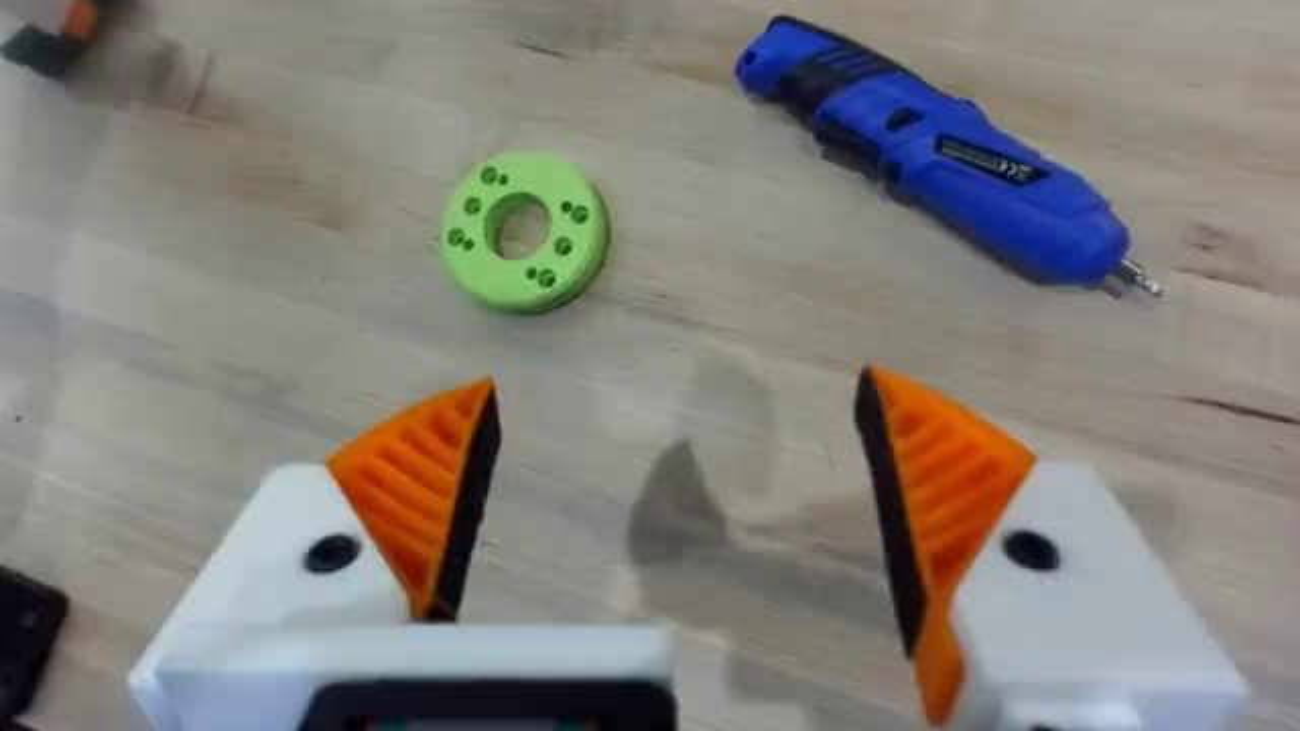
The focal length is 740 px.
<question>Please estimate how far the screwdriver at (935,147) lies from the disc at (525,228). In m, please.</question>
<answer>0.22 m</answer>
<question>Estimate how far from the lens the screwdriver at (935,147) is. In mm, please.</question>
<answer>352 mm</answer>
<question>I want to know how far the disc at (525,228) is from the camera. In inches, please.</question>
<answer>16 in</answer>
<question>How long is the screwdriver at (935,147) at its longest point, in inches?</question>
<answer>9 in</answer>
